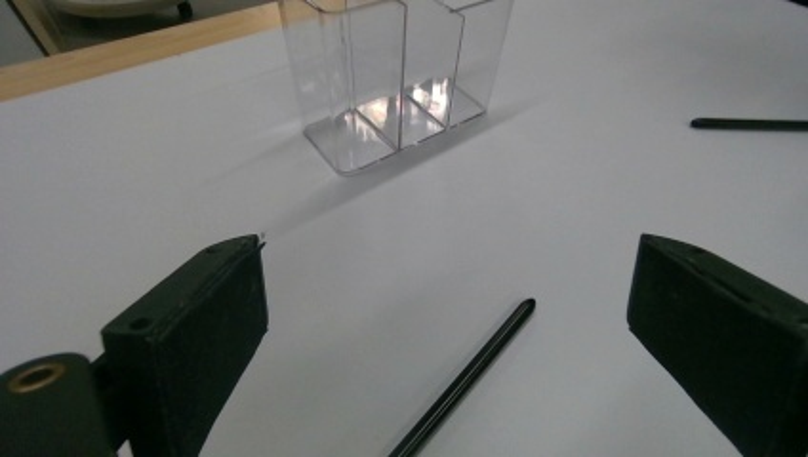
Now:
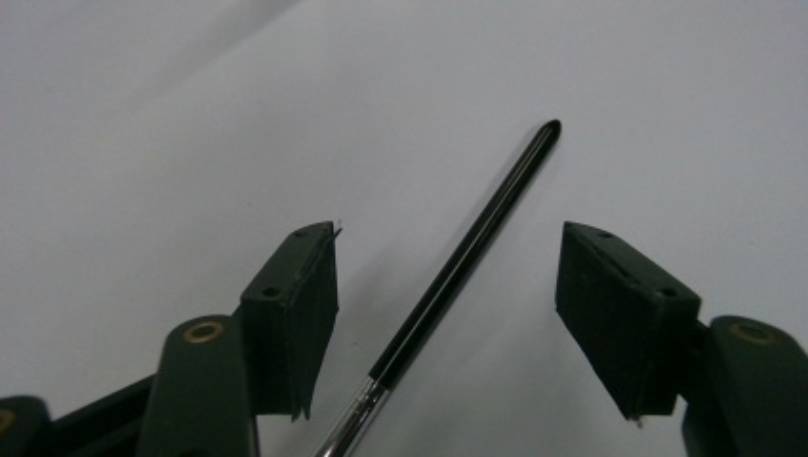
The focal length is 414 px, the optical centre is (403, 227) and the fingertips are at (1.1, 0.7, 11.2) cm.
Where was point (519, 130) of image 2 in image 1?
[506, 301]
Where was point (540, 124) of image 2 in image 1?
[520, 300]
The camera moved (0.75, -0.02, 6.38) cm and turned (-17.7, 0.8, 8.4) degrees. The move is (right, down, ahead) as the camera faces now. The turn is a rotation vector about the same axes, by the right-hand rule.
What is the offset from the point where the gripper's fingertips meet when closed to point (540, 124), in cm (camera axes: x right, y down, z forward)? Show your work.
Same point in image 1: (520, 300)
Lens distortion: small
With the camera's turn undone = (520, 300) rotated by (17.7, -0.8, -8.4) degrees = (514, 154)
Disparity in y = 154 - 124 = 30 px
Pixels from centre = 154 - 227 = -73 px
Depth = (focal length * move down - pixels from centre * move ahead) / disparity = (414 * (-0.02) - (-73) * 6.38) / 30 = (-8.28 - (-465.74)) / 30 = 457.46 / 30 = 15.2 cm
Right of the camera = (x - centre x) * depth / focal length = (540 - 403) * 15.2 / 414 = 5.0 cm
Down from the camera = (y - centre y) * depth / focal length = (124 - 227) * 15.2 / 414 = -3.8 cm
Offset = (right, down, depth) - fingertips = (5.0, -3.8, 15.2) - (1.1, 0.7, 11.2) = (3.9, -4.5, 4.0) cm
If I closed now, would that point be between the fingertips? no
